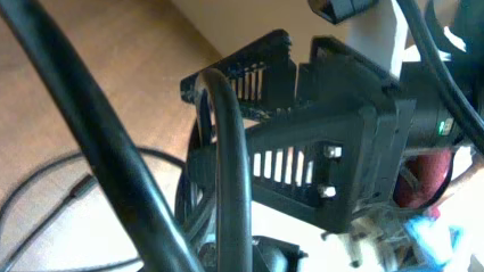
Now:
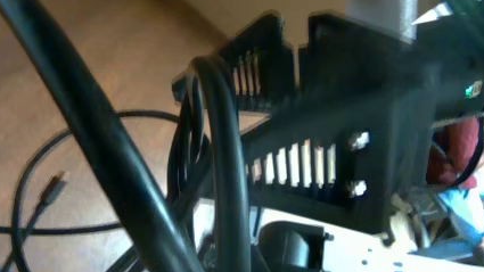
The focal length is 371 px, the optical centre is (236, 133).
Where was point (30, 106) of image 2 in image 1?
[23, 103]
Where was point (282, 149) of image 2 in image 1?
moved
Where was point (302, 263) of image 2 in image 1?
out of view
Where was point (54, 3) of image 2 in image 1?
[53, 4]
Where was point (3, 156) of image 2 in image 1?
out of view
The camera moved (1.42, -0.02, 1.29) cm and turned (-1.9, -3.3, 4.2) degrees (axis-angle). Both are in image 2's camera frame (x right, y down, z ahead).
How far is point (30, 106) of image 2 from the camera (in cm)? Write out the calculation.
In image 1: (23, 103)
Lens distortion: small
With the camera's turn undone = (23, 103) rotated by (1.9, 3.3, -4.2) degrees = (48, 106)
Disparity in x = 48 − 30 = 18 px
Pixels from centre = 48 − 236 = -188 px
Depth = (focal length × move right − pixels from centre × move ahead) / disparity = (371 × 1.42 − (-188) × 1.29) / 18 = (526.82 − (-242.52)) / 18 = 769.34 / 18 = 42.7 cm
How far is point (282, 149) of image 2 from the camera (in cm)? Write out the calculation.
In image 1: it moved, so can't triangulate
Estimated depth ≈ 13.8 cm
